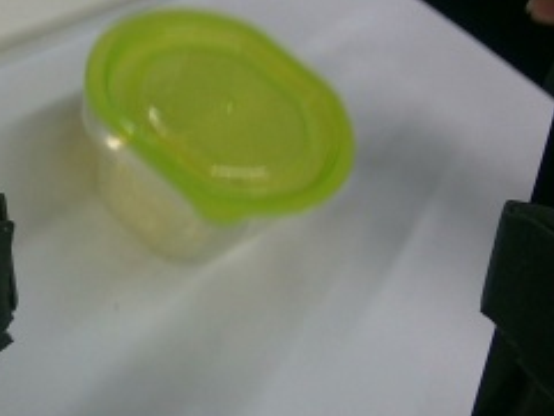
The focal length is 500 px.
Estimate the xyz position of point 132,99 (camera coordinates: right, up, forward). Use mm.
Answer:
(-51, 38, 170)

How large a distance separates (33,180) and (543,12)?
0.256 meters

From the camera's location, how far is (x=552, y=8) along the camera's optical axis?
26.0cm

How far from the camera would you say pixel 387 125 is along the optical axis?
0.346 meters

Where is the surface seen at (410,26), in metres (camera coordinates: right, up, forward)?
(0.115, 0.160, 0.458)

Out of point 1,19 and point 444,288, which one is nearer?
point 1,19

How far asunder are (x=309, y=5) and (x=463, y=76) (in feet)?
0.475

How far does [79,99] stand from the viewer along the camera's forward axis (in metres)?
0.235

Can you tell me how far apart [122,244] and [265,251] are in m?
0.067

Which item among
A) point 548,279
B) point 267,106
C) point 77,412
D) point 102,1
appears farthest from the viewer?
point 102,1

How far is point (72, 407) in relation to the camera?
0.158m

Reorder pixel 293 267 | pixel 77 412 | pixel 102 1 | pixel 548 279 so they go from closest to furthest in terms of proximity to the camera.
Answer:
pixel 548 279 < pixel 77 412 < pixel 293 267 < pixel 102 1

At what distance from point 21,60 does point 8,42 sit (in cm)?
1.2

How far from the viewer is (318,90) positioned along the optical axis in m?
0.217

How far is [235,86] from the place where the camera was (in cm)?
20.3

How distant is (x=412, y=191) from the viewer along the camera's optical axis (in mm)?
314

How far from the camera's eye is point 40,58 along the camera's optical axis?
0.781 ft

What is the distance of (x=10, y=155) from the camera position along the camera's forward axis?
199 mm

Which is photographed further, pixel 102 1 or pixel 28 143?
pixel 102 1

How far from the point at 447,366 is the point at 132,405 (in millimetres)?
150

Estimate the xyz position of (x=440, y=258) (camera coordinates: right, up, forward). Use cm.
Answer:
(8.8, -2.8, 29.0)

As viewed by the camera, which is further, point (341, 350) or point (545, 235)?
point (341, 350)
